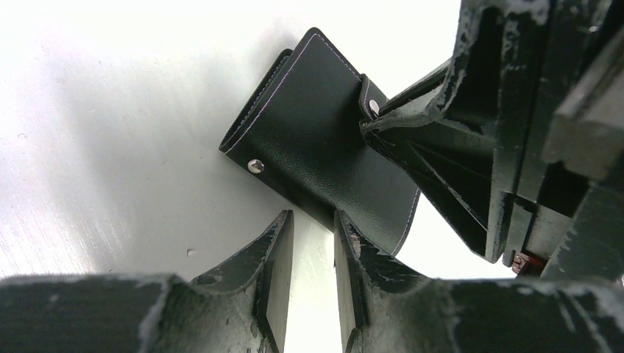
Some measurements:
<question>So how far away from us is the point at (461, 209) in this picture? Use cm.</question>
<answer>approximately 12.1 cm</answer>
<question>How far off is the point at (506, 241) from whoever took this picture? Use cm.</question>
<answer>approximately 9.7 cm</answer>
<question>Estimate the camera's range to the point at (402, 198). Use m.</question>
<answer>approximately 0.183 m</answer>
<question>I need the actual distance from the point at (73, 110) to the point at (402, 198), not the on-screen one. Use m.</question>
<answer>approximately 0.157 m</answer>
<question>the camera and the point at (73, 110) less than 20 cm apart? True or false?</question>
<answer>true</answer>
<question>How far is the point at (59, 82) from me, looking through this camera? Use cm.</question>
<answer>approximately 11.1 cm</answer>
